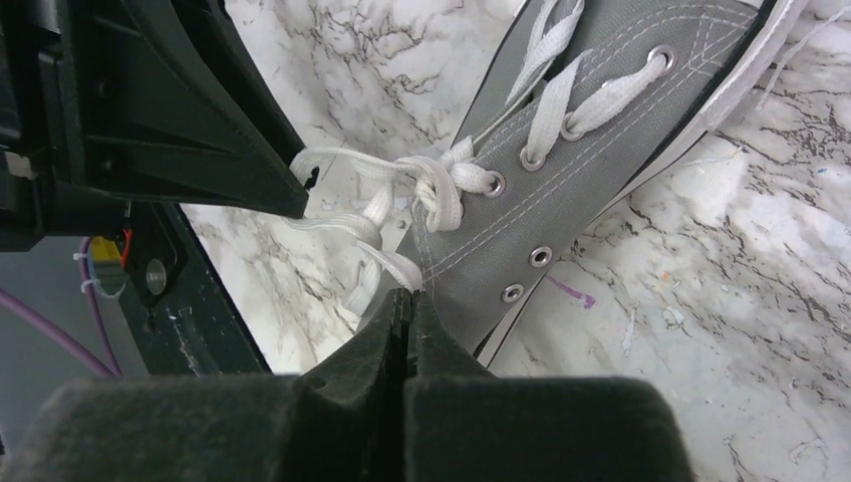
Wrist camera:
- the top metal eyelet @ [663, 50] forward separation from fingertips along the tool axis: 5.0 centimeters.
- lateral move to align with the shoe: Right: 6.6 centimeters.
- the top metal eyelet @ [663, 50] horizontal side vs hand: Right.
